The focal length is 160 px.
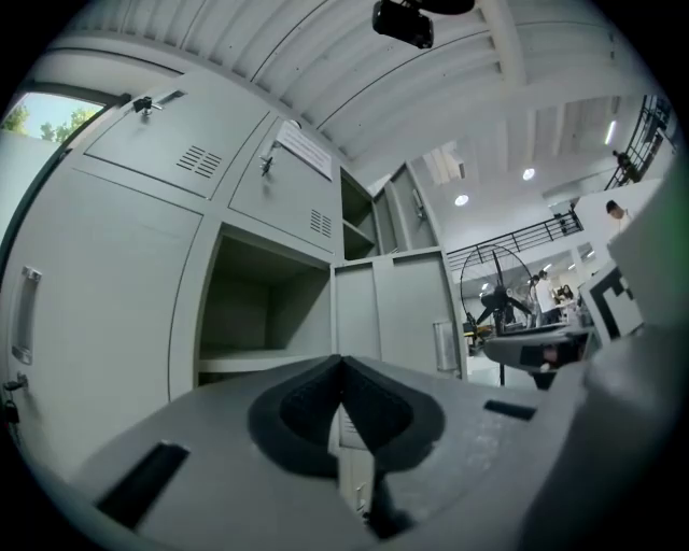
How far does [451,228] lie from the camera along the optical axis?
16.622 ft

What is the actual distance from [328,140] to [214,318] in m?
1.74

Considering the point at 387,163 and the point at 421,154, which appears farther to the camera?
the point at 387,163

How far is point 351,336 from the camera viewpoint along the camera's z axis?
0.33m

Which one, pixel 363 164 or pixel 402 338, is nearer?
pixel 402 338

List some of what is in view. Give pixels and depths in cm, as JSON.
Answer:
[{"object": "door", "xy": [393, 311], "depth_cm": 30.5}]

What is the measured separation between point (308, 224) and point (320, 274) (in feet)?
0.45

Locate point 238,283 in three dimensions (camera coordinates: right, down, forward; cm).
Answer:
(-39.4, 3.2, 55.4)

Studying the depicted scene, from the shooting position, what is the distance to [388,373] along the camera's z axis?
0.255 feet

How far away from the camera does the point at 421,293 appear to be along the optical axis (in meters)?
0.30

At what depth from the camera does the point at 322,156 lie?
1.609 feet

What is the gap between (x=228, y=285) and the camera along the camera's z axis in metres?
0.52

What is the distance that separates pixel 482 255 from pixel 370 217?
561.3cm

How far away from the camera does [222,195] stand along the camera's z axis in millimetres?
219

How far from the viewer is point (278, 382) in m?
0.07

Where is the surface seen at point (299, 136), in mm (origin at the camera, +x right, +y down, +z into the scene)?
(-140, -456, 426)

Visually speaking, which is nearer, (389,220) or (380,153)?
(389,220)

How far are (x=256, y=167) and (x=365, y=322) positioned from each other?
399 mm
